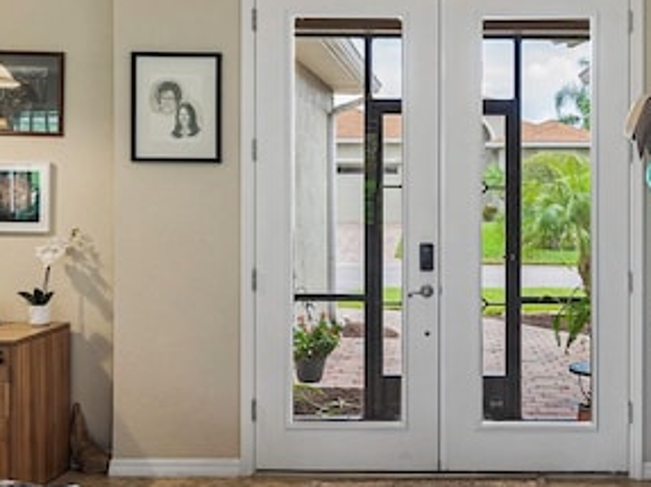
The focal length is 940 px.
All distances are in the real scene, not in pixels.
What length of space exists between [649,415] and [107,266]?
2751 mm

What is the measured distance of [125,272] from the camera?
4.68m

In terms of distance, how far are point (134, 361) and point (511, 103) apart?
2186mm

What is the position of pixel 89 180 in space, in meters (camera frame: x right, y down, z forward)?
(-1.15, -0.32, 4.86)

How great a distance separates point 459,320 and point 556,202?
74cm

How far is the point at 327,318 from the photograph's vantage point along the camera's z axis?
463 cm

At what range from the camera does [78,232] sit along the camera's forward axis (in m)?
4.86

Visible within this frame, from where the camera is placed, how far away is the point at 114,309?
4766mm

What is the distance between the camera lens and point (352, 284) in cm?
459

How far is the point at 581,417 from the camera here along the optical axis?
4.51 meters

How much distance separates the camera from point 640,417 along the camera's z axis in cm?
442

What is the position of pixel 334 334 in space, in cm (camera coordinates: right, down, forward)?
(5, 44, 464)

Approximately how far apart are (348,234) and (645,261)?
143 centimetres

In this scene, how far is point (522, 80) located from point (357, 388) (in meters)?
1.69

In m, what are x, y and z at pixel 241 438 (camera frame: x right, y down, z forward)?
(-0.39, 0.93, 4.68)

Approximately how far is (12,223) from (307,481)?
192 centimetres

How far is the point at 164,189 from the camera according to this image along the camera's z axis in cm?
466

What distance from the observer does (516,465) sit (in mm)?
4520
